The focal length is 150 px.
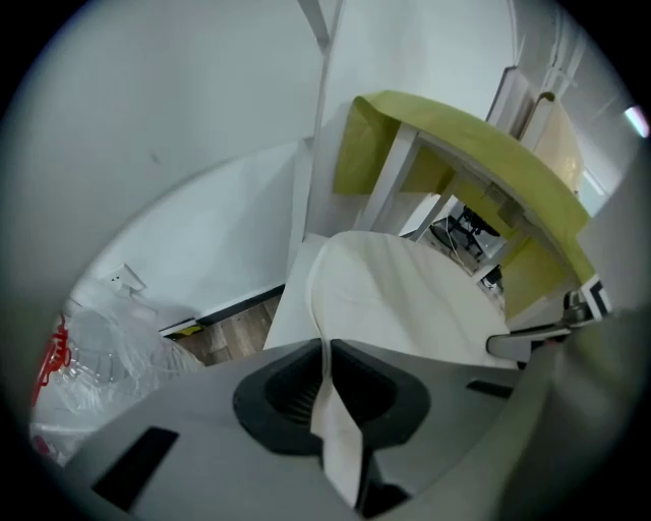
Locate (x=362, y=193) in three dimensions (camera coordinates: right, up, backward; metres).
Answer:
(0.116, 0.214, -0.454)

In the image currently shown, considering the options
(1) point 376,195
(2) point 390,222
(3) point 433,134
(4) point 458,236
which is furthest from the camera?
(4) point 458,236

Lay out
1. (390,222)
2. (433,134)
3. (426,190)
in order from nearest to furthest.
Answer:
(433,134) < (426,190) < (390,222)

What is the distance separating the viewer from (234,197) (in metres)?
0.293

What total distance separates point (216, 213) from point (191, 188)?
2.97 inches

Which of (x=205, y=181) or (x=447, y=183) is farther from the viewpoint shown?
(x=447, y=183)

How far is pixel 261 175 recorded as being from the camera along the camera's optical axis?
294mm

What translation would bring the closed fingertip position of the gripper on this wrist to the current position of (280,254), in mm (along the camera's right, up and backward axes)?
(-167, 76, -413)

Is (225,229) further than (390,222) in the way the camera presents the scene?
No

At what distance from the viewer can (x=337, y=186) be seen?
0.404 m

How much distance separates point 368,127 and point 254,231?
0.390m

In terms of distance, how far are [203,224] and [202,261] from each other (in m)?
0.108

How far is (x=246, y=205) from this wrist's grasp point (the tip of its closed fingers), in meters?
0.341

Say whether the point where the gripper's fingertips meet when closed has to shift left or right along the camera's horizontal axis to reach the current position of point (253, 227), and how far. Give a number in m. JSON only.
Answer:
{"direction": "left", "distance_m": 0.198}

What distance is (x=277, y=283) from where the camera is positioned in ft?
2.063

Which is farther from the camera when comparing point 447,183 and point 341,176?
point 447,183

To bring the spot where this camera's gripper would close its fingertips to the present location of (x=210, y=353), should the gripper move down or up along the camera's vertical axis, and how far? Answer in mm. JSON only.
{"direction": "down", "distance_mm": 310}

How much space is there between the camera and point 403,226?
3.345 feet

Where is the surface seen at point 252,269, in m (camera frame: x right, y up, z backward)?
(-0.243, -0.026, -0.483)

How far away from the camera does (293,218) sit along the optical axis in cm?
28.7

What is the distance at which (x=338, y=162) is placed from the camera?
35.7 centimetres

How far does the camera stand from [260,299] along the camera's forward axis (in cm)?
62.8

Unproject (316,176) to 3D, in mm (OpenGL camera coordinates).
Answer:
(-23, 220, -367)

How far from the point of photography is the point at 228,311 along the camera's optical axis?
542 millimetres

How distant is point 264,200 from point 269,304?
46.8 cm

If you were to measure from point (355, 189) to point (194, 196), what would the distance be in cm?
40.8

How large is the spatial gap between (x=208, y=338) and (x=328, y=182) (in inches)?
28.57
